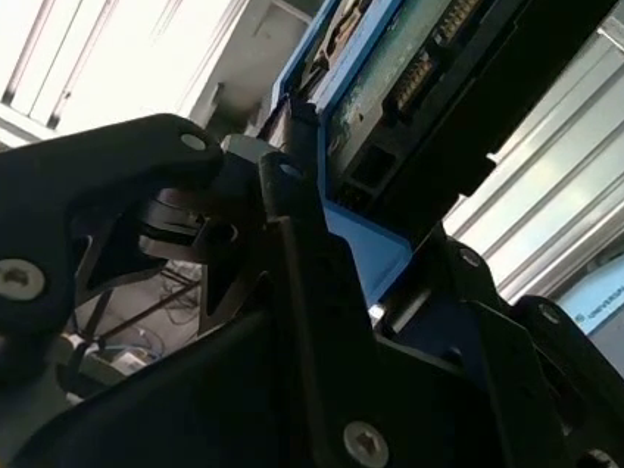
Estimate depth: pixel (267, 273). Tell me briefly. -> Roughly 0.093 metres from the viewpoint.
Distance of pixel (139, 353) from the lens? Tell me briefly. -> Close to 1.793 metres.
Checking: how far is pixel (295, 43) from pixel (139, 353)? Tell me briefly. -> Just about 1.537 metres.
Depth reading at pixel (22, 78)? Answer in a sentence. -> I'd estimate 0.469 metres.
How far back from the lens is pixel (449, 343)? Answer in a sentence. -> Pixel (449, 343) sits about 0.105 metres away.
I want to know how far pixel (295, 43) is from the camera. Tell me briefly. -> Roughly 0.435 metres.
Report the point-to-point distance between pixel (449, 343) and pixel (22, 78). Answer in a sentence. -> My estimate is 0.472 metres.
